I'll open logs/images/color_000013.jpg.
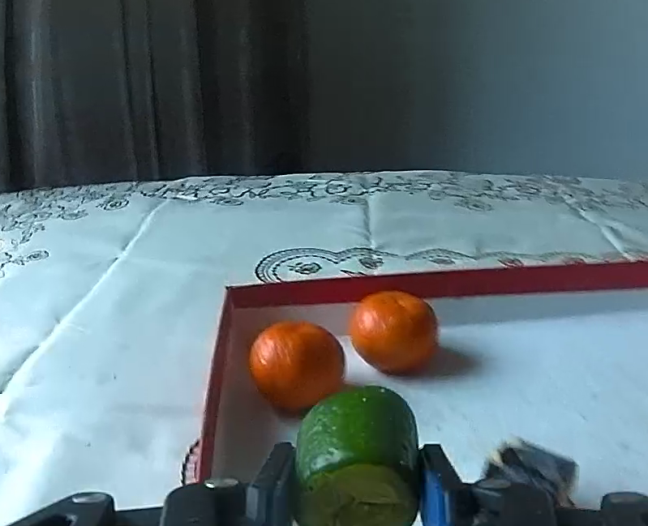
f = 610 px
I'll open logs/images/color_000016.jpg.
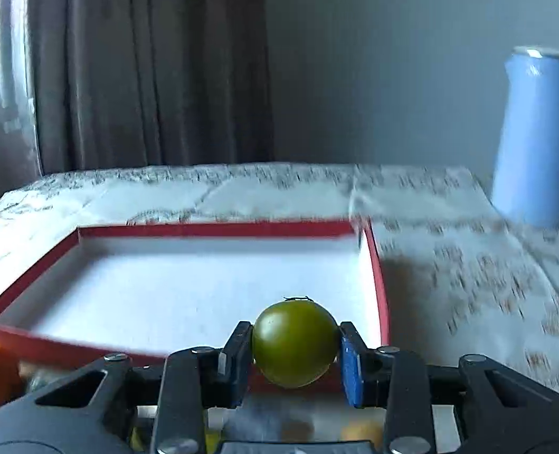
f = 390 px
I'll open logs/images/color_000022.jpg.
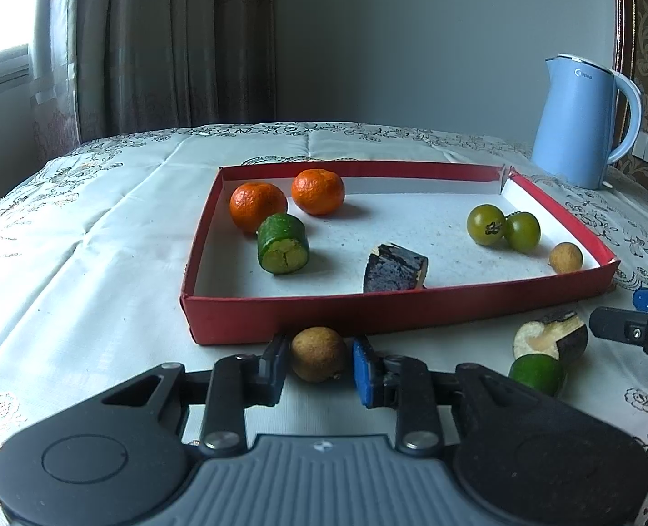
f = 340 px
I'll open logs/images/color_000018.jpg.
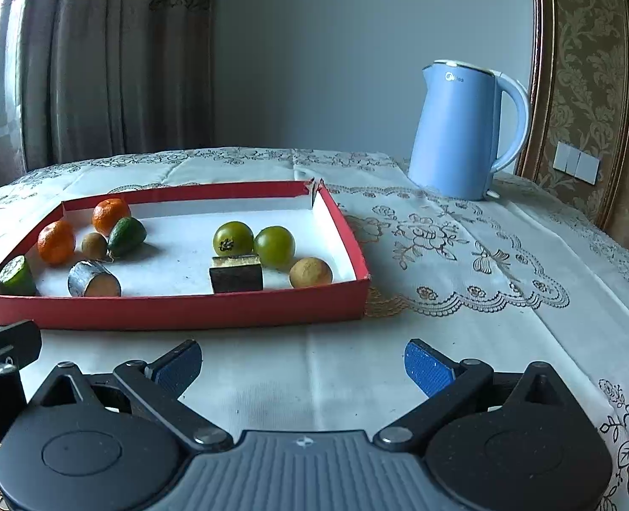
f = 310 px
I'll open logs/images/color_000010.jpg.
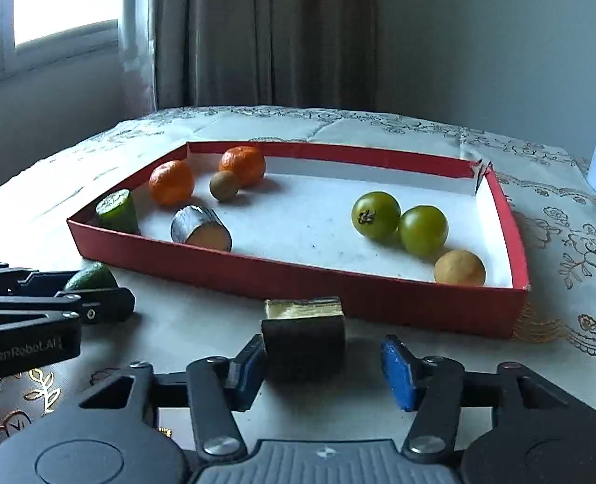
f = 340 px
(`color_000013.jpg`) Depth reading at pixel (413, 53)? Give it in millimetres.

1227 millimetres.

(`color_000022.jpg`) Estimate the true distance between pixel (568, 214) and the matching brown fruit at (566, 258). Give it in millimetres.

68 millimetres.

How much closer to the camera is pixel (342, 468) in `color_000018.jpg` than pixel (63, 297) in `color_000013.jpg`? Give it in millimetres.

360 millimetres.

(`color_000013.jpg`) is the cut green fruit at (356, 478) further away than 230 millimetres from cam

No.

